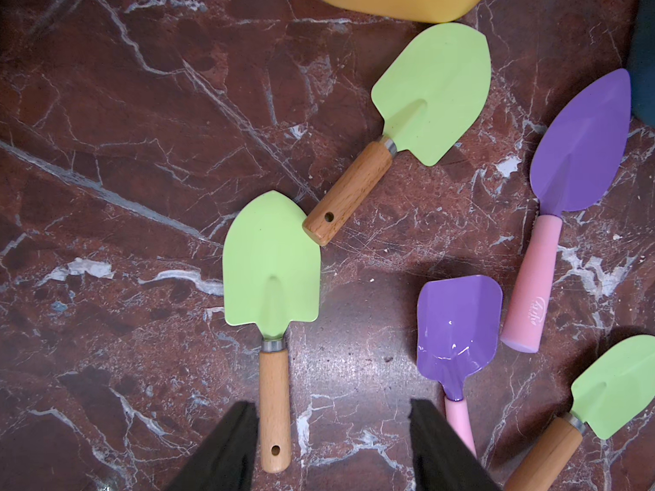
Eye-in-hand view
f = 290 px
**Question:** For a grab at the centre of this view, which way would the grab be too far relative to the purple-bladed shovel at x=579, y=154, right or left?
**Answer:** Left

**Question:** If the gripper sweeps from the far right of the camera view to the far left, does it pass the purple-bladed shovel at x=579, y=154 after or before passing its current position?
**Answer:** Before

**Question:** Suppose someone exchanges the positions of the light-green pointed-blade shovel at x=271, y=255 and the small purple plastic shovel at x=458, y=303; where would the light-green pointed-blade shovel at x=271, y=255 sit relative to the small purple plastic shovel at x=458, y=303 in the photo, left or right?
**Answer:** Right

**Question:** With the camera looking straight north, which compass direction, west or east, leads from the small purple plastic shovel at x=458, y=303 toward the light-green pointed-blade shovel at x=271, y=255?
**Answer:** West

